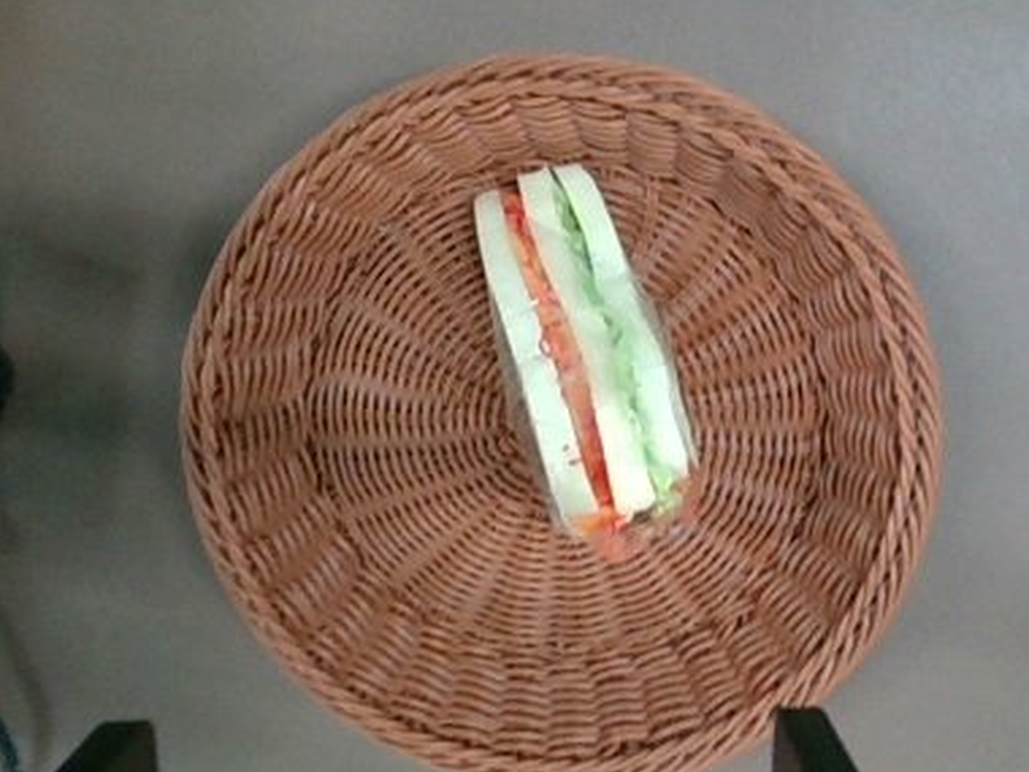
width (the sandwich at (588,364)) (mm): 53
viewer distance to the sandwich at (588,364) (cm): 35.6
